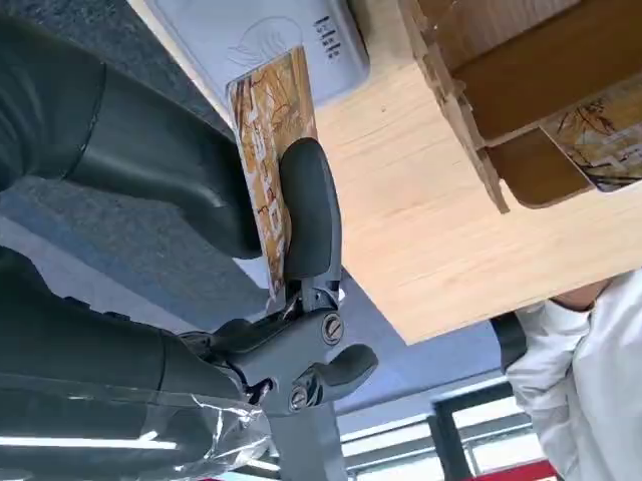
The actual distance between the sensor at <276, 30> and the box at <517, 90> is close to 4.6 inches.
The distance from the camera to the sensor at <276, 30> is 8.5 inches.
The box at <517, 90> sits 7.2 inches from the camera.
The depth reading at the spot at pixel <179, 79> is 41.1 inches.
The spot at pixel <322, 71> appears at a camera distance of 9.4 inches.
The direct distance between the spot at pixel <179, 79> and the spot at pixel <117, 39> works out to 6.2 inches.
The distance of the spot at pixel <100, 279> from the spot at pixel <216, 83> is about 62.2 inches.
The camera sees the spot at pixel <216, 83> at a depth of 9.2 inches.
